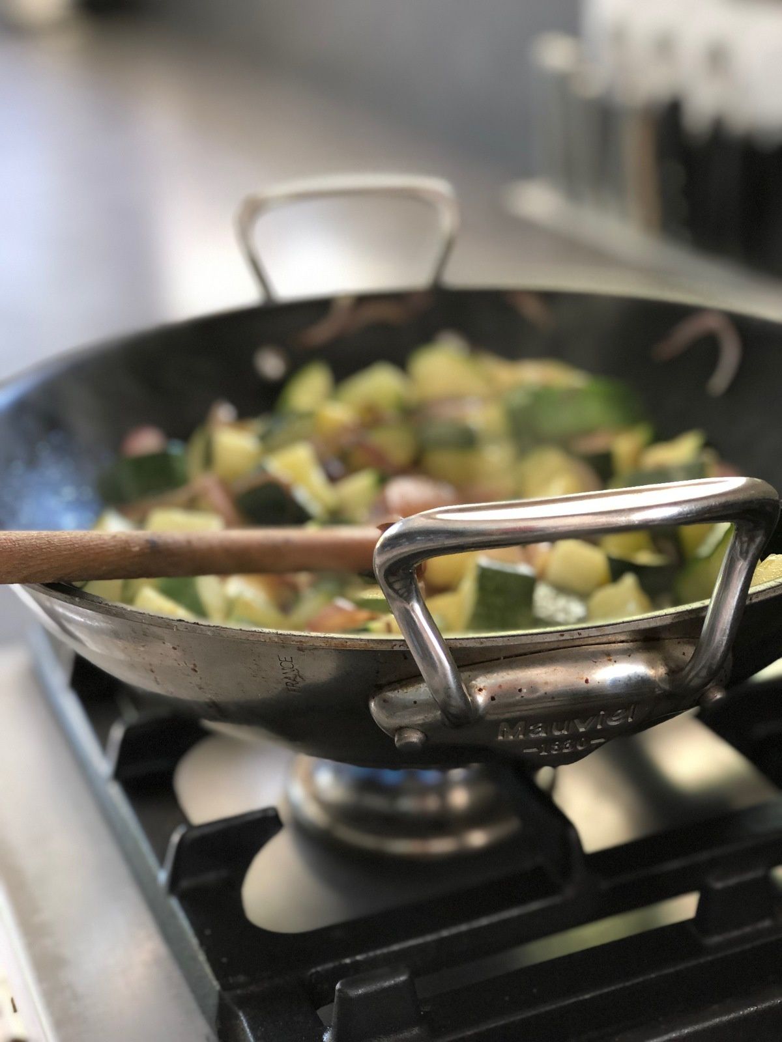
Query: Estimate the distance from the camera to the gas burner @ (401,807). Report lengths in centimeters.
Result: 67.3 cm
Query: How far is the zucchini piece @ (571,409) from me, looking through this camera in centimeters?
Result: 79.9 cm
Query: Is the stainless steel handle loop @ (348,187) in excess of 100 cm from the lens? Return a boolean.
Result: False
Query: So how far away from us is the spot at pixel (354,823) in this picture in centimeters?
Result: 67.0 cm
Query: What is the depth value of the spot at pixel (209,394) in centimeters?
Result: 83.8 cm
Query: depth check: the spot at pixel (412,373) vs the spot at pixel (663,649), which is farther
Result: The spot at pixel (412,373)
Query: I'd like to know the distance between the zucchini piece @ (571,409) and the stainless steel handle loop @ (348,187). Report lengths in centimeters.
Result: 14.1 cm
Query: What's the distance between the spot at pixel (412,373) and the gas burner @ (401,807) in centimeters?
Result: 25.3 cm
